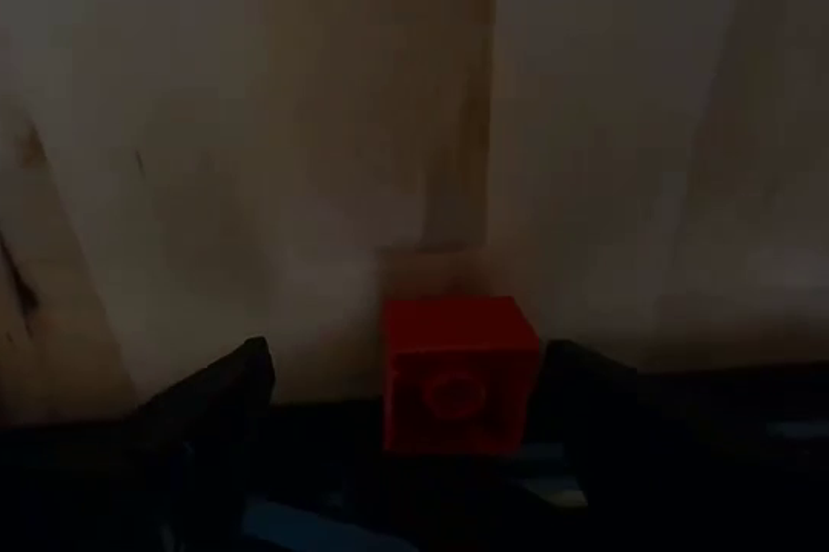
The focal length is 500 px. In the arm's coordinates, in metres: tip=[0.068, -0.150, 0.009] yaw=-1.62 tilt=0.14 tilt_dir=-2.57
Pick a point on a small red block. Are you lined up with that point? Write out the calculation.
Small red block: at (461, 373)
Spot straight below the gripper: (416, 367)
Offset right in the image ≈ 0.009 m
Offset up in the image ≈ 0.000 m
Image right, in the arm's axes = (cos(yaw), sin(yaw)) = (cos(-1.62), sin(-1.62)) = (-0.049, -0.999)
Image up, in the arm's axes = (-sin(yaw), cos(yaw)) = (0.999, -0.049)
Move = offset right · image right + offset up · image up = 0.009 · (-0.049, -0.999) + 0.000 · (0.999, -0.049) = (0.000, -0.009) m
New position = tip + move = (0.068, -0.150) + (0.000, -0.009) = (0.068, -0.159) m
Distance to move = √(0.000² + (-0.009)²) = 0.009 m
Lined up (within 0.02 m)? 0.009 < 0.02, so yes
